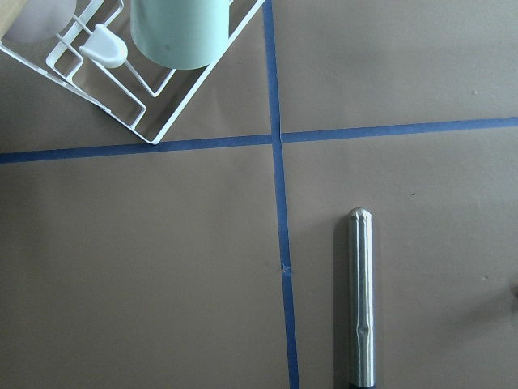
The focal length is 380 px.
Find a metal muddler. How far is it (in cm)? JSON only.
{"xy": [362, 372], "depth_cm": 36.7}
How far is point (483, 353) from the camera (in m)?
0.39
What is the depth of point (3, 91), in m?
0.37
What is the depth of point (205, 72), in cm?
37.4
